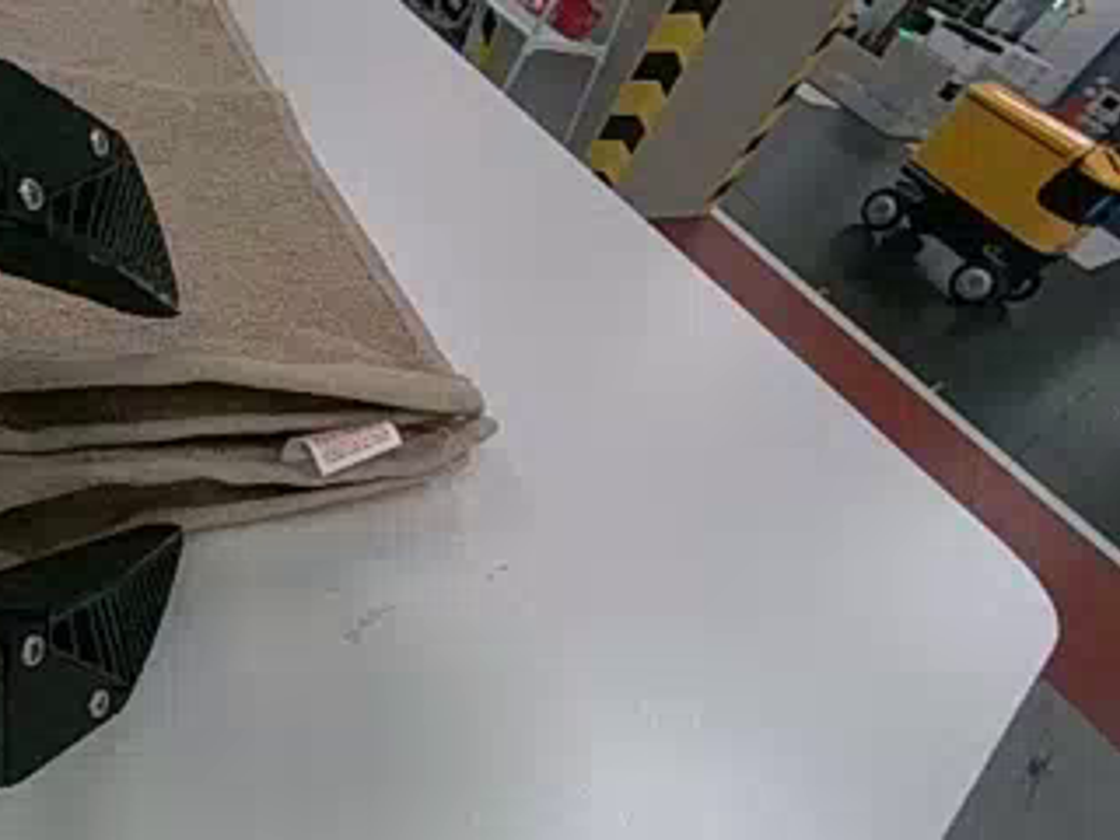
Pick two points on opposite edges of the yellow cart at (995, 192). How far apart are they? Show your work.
True size ≈ 76.1 cm
Opposite edges: (931, 134), (1063, 255)
Size in the image = √((1063 - 931)² + (255 - 134)²) = 179 px
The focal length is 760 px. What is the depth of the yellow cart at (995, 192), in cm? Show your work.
Depth = focal length × true size / size in the image = 760 × 76.1 / 179 = 323.1 cm
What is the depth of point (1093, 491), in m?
2.54
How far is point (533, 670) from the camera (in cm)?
21.9
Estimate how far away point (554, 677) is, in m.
0.22
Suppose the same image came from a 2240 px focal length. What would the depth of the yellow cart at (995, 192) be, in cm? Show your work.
Depth = focal length × true size / size in the image = 2240 × 76.1 / 179 = 952.3 cm
